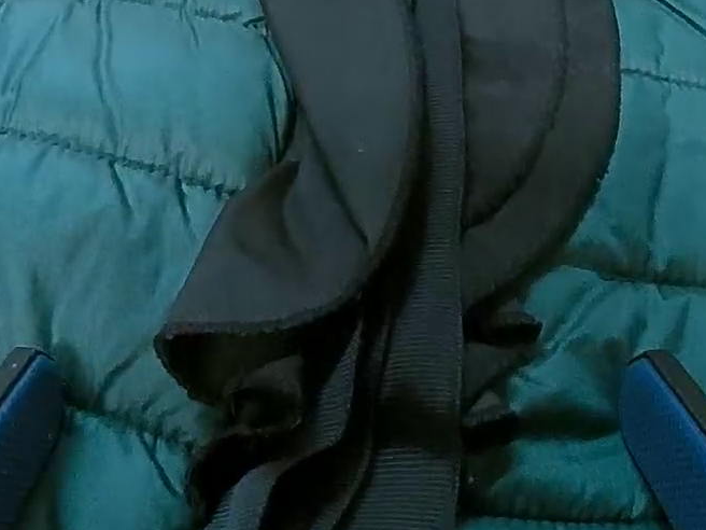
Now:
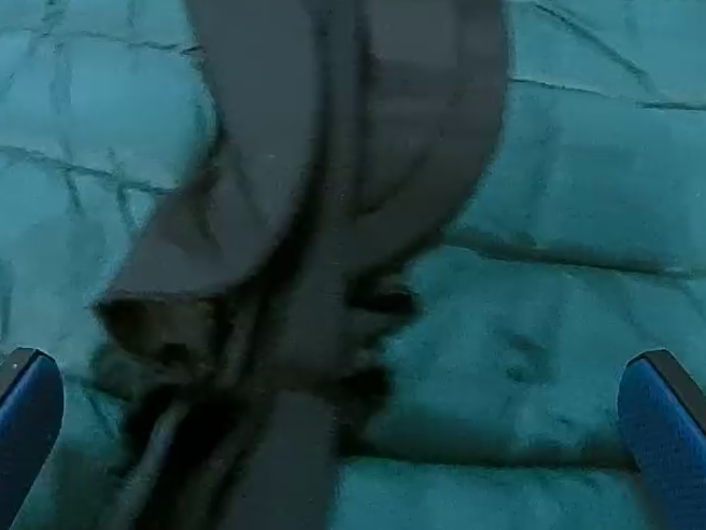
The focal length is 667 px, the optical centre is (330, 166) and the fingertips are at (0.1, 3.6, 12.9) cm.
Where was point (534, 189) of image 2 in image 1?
[651, 195]
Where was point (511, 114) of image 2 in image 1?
[623, 108]
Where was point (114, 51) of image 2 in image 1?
[164, 20]
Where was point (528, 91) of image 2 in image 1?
[637, 81]
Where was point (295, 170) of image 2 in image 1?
[392, 168]
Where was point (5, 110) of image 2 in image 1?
[36, 86]
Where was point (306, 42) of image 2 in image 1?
[391, 15]
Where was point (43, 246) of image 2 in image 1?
[85, 255]
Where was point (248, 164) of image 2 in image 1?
[334, 158]
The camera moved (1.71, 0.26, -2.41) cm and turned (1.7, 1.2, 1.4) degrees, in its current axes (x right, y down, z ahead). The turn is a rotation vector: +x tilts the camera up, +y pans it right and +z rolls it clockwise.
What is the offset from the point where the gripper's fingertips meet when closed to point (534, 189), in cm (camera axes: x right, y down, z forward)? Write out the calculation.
In image 1: (651, 195)
Lens distortion: too large to triangulate
Depth ≈ 15.5 cm
Right of the camera ≈ 4.9 cm
Down from the camera ≈ 0.5 cm
Offset = (right, down, depth) − fingertips = (4.9, 0.5, 15.5) − (0.1, 3.6, 12.9) = (4.8, -3.1, 2.6) cm
Between the fingers? no
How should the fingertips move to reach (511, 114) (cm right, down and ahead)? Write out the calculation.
In image 1: (623, 108)
Lens distortion: too large to triangulate
Depth ≈ 16.9 cm
Right of the camera = (x − centre x) × depth ÷ focal length = (511 − 330) × 16.9 ÷ 667 = 4.6 cm
Down from the camera = (y − centre y) × depth ÷ focal length = (114 − 166) × 16.9 ÷ 667 = -1.3 cm
Offset = (right, down, depth) − fingertips = (4.6, -1.3, 16.9) − (0.1, 3.6, 12.9) = (4.5, -4.9, 4.0) cm
Between the fingers? no
